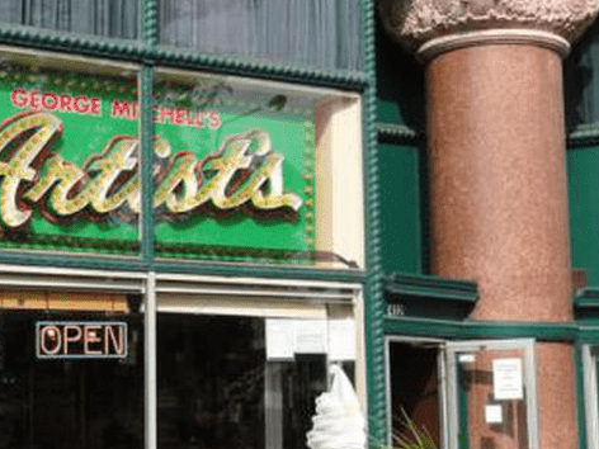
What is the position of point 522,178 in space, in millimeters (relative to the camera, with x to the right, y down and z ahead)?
(1921, -399, 11191)

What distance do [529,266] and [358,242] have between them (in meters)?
1.83

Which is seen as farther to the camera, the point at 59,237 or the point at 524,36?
the point at 524,36

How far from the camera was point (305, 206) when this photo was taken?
1006cm

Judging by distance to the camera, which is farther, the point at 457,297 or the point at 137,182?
the point at 457,297

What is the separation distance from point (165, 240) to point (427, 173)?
3.68 m

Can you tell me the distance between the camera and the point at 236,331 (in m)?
9.54

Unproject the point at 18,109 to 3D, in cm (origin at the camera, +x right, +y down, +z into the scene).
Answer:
(-193, -79, 891)

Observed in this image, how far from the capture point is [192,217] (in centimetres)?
950

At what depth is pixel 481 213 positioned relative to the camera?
11.2 meters

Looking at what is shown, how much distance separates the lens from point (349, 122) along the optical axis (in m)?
10.3

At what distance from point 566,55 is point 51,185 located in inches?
213

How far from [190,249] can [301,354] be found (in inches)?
46.6

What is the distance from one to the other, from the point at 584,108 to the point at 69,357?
6396 millimetres

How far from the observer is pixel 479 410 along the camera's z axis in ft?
35.4

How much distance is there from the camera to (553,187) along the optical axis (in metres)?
11.4

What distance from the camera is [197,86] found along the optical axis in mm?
9695

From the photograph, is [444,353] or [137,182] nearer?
[137,182]

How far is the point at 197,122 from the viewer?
965cm

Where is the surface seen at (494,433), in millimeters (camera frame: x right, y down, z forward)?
(1619, 1735, 10746)

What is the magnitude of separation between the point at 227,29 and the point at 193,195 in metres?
1.33
